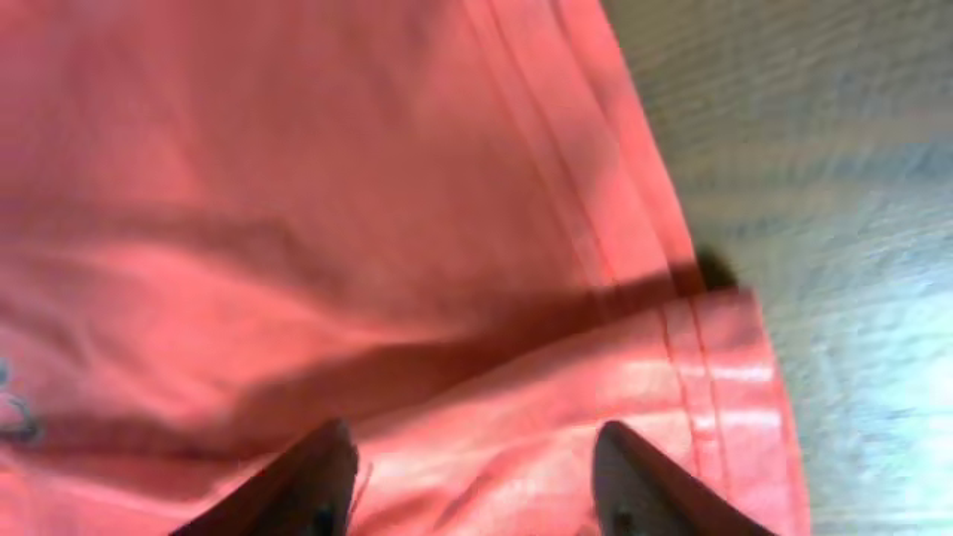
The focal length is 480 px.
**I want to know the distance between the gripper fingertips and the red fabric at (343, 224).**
8.1 cm

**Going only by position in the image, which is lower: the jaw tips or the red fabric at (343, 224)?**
the jaw tips

